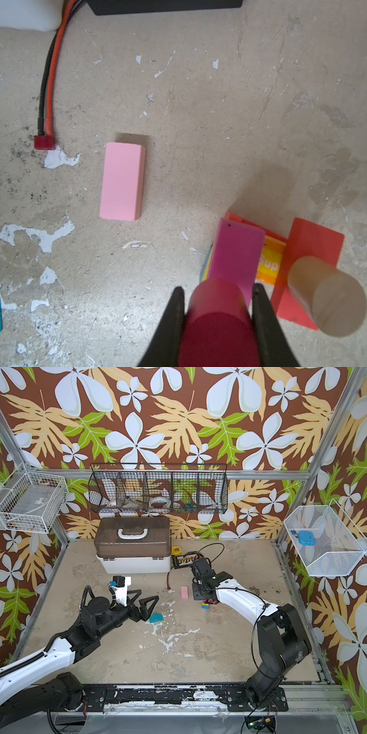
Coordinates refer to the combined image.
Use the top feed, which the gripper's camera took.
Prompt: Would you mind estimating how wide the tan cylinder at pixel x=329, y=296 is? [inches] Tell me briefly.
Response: Close to 1.1 in.

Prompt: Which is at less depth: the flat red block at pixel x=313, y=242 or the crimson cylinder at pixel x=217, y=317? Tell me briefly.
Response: The crimson cylinder is nearer the lens.

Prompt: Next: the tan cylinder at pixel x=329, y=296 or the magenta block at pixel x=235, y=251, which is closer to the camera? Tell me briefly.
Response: The tan cylinder is closer.

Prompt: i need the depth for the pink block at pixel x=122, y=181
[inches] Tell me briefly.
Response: Approximately 6.7 in.

